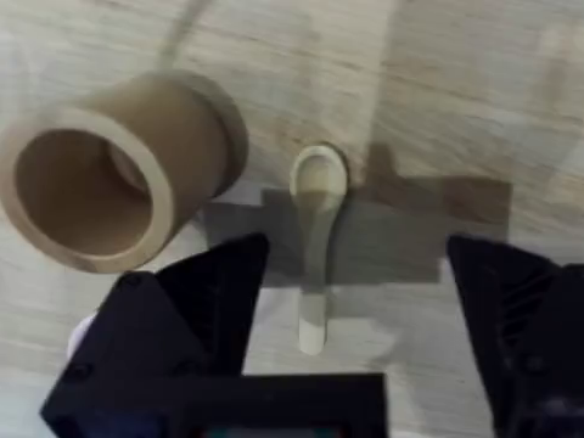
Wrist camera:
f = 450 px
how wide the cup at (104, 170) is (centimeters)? The breadth of the cup at (104, 170) is about 5.5 centimeters.
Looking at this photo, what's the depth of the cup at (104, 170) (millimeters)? The range from the camera to the cup at (104, 170) is 179 millimeters.
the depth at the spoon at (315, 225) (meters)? The distance between the lens and the spoon at (315, 225) is 0.204 meters.
